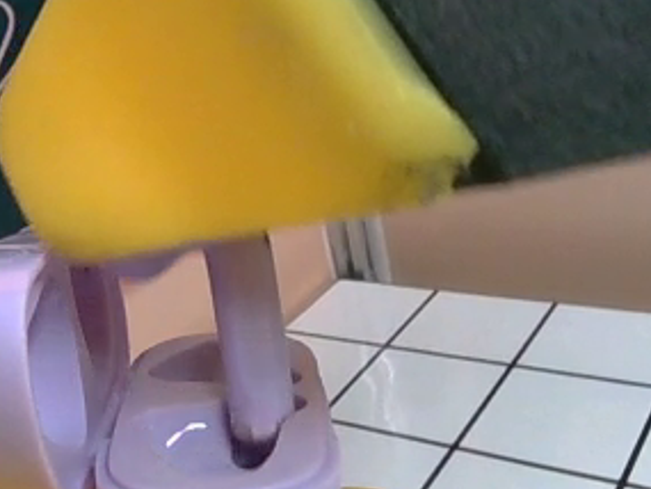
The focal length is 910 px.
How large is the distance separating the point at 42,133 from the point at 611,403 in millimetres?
577

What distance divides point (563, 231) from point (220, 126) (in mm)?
747

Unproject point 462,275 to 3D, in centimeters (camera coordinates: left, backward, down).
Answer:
(-12.4, -85.2, 2.8)

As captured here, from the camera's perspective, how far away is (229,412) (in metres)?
0.08

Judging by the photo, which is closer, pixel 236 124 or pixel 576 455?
pixel 236 124

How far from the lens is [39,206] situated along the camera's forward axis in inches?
2.92

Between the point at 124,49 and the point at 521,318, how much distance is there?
674 millimetres

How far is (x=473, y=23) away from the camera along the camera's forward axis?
0.06m

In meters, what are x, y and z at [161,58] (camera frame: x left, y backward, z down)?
(0.012, -0.065, -0.014)

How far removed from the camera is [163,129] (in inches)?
2.66

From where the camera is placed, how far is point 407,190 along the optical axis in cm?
6.0

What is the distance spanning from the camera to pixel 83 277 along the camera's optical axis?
8.9cm

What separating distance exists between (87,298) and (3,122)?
0.02 m

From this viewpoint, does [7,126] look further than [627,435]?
No

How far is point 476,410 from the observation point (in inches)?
24.23

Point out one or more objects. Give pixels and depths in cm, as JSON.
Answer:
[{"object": "purple earbud", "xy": [252, 341], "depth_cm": 7.6}]

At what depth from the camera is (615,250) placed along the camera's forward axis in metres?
0.76

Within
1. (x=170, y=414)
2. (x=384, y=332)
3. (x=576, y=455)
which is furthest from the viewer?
(x=384, y=332)
